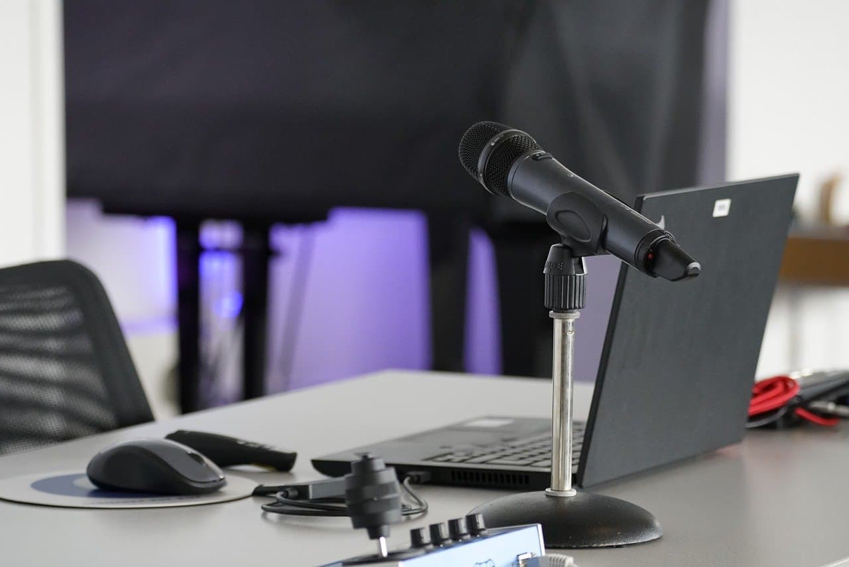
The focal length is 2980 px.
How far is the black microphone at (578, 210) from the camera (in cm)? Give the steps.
Opposite edges: (466, 131), (680, 280)
Real span across the view ≈ 17.7 cm
Span in the image = √((680 - 466)² + (280 - 131)²) = 261 px
Distance from the camera = focal length × real span / span in the image = 2980 × 17.7 / 261 = 202.1 cm
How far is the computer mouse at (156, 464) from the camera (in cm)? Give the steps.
Opposite edges: (86, 469), (222, 470)
Real span across the view ≈ 10.1 cm
Span in the image = √((222 - 86)² + (470 - 469)²) = 136 px
Distance from the camera = focal length × real span / span in the image = 2980 × 10.1 / 136 = 221.3 cm
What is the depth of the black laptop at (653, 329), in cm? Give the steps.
Opposite edges: (424, 479), (796, 176)
Real span across the view ≈ 36.2 cm
Span in the image = √((796 - 424)² + (479 - 176)²) = 480 px
Distance from the camera = focal length × real span / span in the image = 2980 × 36.2 / 480 = 224.7 cm
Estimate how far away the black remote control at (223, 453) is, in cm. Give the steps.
Opposite edges: (165, 438), (293, 467)
Real span across the view ≈ 10.3 cm
Span in the image = √((293 - 165)² + (467 - 438)²) = 131 px
Distance from the camera = focal length × real span / span in the image = 2980 × 10.3 / 131 = 234.3 cm
